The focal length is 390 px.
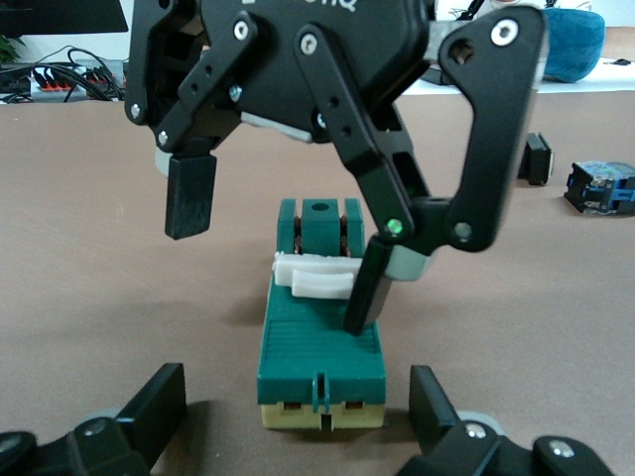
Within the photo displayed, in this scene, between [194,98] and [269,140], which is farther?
[269,140]

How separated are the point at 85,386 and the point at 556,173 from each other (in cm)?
39.8

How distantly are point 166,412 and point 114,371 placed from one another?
45 mm

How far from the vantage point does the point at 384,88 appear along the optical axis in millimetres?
109

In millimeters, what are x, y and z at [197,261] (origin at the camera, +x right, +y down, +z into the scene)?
(-75, 12, 235)

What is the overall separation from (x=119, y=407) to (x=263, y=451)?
6.1 centimetres

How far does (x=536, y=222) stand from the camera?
0.277m

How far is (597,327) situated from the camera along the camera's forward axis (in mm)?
184

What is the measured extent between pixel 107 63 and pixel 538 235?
866 mm

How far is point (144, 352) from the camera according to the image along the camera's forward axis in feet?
0.563

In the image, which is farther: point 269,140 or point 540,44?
point 269,140

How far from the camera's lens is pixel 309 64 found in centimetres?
10.9

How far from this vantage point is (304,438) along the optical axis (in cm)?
13.6

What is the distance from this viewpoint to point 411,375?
0.147m

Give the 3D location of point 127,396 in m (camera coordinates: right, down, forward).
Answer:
(-0.077, 0.061, 0.152)

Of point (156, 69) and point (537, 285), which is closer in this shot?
point (156, 69)

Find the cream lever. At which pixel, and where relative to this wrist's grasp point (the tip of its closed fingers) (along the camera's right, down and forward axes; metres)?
(316,279), offset (0.009, -0.048, -0.019)

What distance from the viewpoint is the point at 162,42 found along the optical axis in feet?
0.486
